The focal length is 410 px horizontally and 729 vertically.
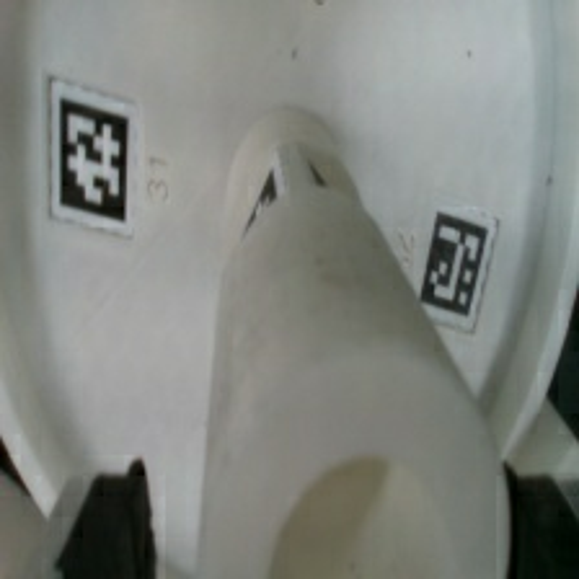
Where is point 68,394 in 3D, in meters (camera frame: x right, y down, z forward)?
(-0.079, 0.022, 0.144)

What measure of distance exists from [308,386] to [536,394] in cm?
13.6

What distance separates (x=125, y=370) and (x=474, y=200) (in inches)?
5.02

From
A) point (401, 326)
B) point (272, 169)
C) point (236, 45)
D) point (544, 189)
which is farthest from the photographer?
point (544, 189)

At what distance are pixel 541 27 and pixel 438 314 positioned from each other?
0.205 feet

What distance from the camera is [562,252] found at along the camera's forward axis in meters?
0.142

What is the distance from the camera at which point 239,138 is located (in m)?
0.131

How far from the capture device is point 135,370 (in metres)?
0.145

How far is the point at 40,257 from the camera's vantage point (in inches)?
5.24

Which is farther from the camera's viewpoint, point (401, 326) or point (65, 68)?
point (65, 68)

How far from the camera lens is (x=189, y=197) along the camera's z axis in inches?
5.26

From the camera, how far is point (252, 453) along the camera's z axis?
4.8cm

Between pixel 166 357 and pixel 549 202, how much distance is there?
139mm

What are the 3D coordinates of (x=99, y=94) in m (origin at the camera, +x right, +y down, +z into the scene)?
(-0.059, -0.032, 0.124)

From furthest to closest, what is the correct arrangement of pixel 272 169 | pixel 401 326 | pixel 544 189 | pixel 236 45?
pixel 544 189 → pixel 236 45 → pixel 272 169 → pixel 401 326

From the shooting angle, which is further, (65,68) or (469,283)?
(469,283)

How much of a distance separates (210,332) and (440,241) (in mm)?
84

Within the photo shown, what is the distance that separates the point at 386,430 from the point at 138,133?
0.105m

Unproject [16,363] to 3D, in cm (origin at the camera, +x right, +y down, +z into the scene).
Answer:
(-9.3, 1.5, 13.7)

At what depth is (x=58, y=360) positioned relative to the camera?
14.2 centimetres

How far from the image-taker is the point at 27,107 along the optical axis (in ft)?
0.401

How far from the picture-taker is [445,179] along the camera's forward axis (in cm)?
14.1

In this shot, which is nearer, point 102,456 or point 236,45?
point 236,45
